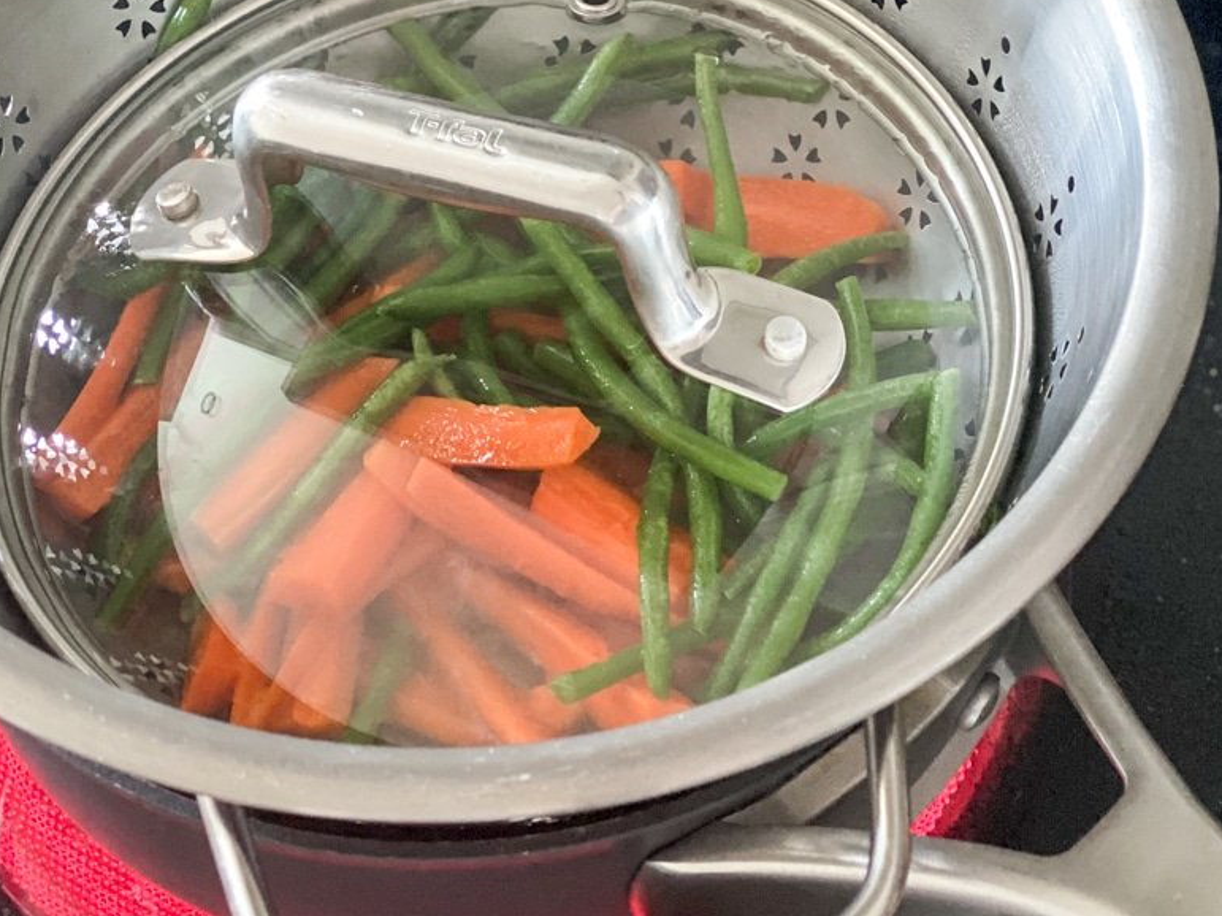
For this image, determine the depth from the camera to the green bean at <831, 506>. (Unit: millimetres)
467

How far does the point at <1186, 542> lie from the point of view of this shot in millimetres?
555

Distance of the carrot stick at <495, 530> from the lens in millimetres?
463

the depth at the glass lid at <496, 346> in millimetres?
489

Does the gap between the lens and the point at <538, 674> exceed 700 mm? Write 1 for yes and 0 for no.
0

